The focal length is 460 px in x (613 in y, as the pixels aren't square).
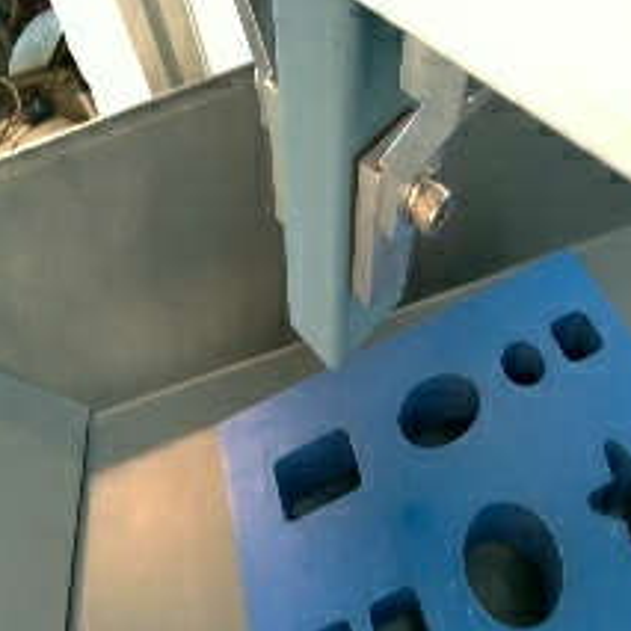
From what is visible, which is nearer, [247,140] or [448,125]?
[448,125]

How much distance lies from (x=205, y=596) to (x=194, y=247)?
0.539 feet

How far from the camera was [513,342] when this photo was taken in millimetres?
260

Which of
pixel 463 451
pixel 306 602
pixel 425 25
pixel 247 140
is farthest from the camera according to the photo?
pixel 247 140

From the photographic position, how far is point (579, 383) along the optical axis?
0.24 m

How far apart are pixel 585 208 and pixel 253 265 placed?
0.776 feet

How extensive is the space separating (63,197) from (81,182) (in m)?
0.01

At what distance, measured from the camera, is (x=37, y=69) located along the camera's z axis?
1623 mm

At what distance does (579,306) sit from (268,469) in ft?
0.62

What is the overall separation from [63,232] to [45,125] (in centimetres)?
161.6

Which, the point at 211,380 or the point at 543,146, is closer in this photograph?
the point at 543,146

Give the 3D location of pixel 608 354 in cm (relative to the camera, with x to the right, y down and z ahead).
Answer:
(15.8, 1.6, 24.6)

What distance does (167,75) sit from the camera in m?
0.30

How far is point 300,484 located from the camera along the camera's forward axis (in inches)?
10.84

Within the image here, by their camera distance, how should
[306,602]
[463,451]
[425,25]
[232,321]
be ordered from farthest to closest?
[232,321], [463,451], [306,602], [425,25]

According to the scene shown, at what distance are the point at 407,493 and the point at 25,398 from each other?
26.7 centimetres

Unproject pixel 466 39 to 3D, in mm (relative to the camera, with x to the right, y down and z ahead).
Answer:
(21, -29, 65)

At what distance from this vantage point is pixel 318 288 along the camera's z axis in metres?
0.14

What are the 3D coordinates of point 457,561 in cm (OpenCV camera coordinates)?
(6.6, 8.6, 21.3)

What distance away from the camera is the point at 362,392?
262 millimetres

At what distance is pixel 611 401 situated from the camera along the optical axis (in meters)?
0.23

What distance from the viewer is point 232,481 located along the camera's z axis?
0.25m

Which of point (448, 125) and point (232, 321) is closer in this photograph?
point (448, 125)
